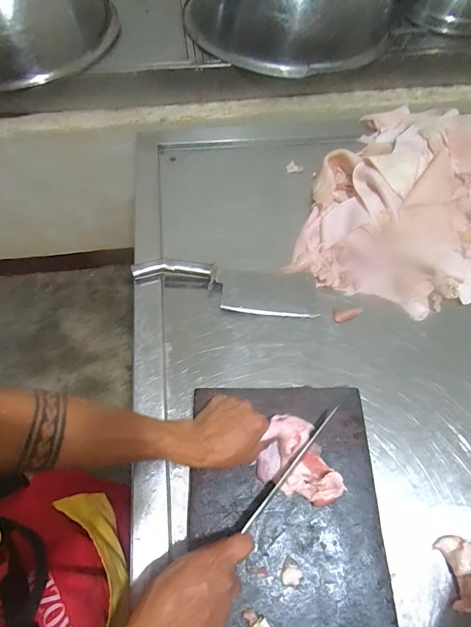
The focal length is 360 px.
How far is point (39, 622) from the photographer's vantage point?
349mm

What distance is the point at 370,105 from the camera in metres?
1.12

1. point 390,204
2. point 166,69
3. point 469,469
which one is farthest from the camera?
point 166,69

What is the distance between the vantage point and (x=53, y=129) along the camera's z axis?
1133 millimetres

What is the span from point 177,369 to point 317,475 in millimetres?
266

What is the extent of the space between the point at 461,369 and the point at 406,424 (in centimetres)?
14.8

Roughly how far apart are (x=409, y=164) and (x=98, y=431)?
0.71 m

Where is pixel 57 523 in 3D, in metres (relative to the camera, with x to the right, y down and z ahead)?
(-0.217, 0.256, 0.439)

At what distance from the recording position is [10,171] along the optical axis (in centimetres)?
123.0

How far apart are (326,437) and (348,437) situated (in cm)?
3.2

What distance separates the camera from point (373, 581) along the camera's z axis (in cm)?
44.9

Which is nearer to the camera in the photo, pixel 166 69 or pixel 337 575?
pixel 337 575

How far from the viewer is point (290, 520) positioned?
0.48 metres

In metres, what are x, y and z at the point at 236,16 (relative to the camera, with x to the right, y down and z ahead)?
(0.003, -0.934, 1.141)

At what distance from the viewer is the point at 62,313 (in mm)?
1611

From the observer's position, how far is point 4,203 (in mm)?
1362

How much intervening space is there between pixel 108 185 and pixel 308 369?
3.547ft

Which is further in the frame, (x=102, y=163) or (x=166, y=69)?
(x=102, y=163)

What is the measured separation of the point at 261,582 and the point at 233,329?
0.36 metres

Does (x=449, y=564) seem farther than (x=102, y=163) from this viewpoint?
No

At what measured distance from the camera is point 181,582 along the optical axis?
37.3 centimetres

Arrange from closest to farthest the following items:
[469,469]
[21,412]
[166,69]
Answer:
[21,412] → [469,469] → [166,69]

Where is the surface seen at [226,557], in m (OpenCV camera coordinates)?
(-0.011, 0.271, 0.402)
